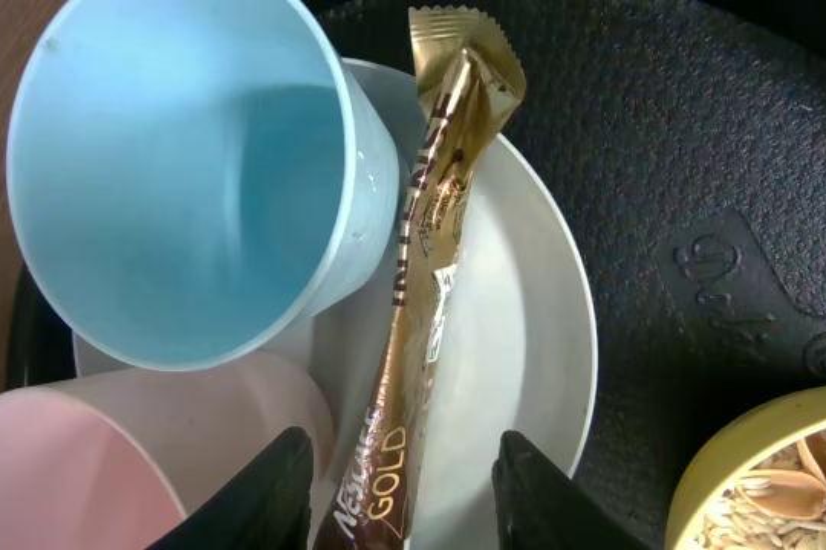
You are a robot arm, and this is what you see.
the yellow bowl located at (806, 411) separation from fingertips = 0.108 m
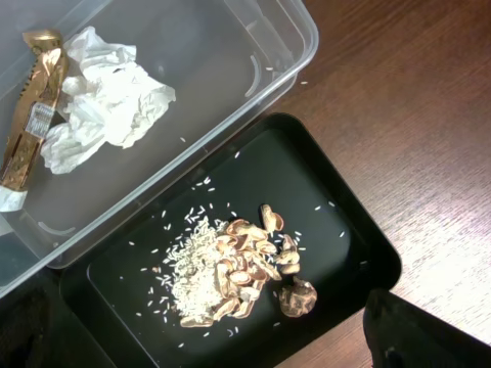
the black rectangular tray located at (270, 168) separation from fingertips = 0.241 m
